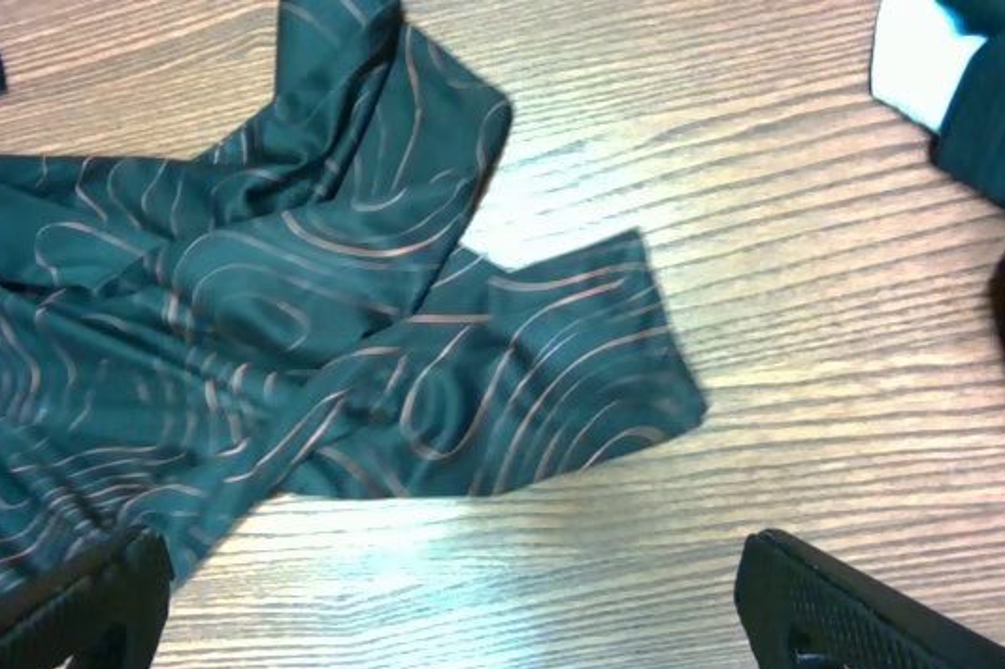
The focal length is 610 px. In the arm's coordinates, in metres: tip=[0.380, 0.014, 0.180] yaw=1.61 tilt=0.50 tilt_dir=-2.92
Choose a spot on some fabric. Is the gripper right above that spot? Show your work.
Fabric: at (176, 338)
Going straight down, the gripper lands at: (493, 438)
Error right in the image ≈ -0.156 m
Error up in the image ≈ 0.045 m
Image right, in the arm's axes = (cos(yaw), sin(yaw)) = (cos(1.61), sin(1.61)) = (-0.039, 0.999)
Image up, in the arm's axes = (-sin(yaw), cos(yaw)) = (-0.999, -0.039)
Move = error right × image right + error up × image up = -0.156 × (-0.039, 0.999) + 0.045 × (-0.999, -0.039) = (-0.039, -0.158) m
New position = tip + move = (0.380, 0.014) + (-0.039, -0.158) = (0.341, -0.144) m
Length of the move = √((-0.039)² + (-0.158)²) = 0.163 m
Lined up (within 0.02 m)? 0.163 ≥ 0.02, so no
